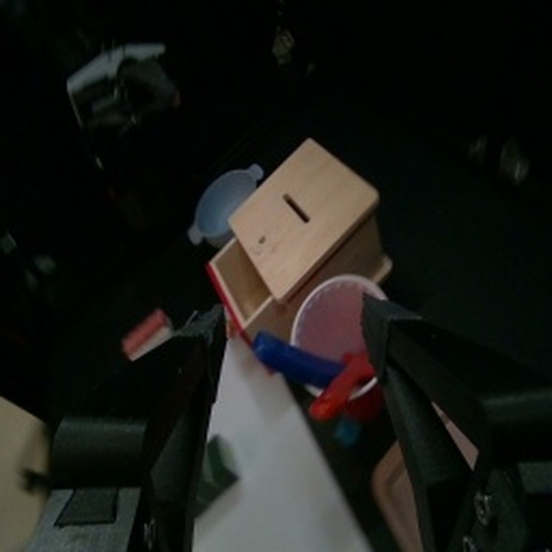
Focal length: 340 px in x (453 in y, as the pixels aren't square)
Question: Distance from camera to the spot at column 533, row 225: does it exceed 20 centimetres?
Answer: yes

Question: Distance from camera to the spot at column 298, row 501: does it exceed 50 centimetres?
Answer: no

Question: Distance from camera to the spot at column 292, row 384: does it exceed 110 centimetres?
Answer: no

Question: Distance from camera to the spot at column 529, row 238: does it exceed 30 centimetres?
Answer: yes

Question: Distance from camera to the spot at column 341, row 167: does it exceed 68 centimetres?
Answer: no

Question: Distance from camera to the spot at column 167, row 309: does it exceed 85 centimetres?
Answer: no

